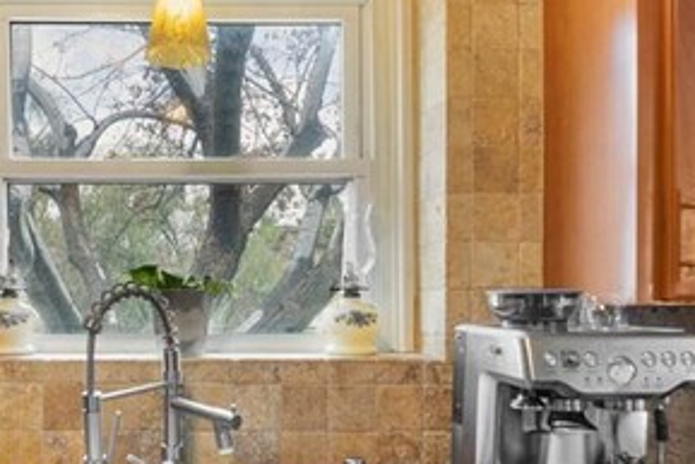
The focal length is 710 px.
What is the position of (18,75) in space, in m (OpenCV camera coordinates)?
(-0.75, -0.36, 1.57)

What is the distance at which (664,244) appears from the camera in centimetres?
117

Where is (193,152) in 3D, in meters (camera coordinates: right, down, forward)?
(-0.35, -0.18, 1.62)

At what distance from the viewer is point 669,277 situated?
3.83ft

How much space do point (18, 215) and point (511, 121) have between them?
1067 millimetres

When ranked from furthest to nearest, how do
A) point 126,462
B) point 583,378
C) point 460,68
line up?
point 460,68, point 126,462, point 583,378

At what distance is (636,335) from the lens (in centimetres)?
112

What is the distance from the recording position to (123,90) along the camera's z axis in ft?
5.29

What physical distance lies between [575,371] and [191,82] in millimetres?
1034

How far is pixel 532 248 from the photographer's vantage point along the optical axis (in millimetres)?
1507

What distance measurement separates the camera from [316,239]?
64.8 inches

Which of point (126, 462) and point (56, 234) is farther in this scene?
point (56, 234)

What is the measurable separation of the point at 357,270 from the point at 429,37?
0.51m

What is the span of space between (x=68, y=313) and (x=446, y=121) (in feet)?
2.95

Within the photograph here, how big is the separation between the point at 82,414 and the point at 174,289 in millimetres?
302

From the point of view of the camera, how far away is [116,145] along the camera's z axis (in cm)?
159

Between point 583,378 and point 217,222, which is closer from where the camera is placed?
point 583,378

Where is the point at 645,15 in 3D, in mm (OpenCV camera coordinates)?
(434, -317, 1219)

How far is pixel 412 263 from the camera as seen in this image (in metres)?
1.63

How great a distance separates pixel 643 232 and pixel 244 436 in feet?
2.51

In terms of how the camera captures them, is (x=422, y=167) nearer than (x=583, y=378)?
No

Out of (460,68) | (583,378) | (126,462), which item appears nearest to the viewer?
(583,378)

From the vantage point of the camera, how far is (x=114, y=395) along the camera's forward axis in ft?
3.97
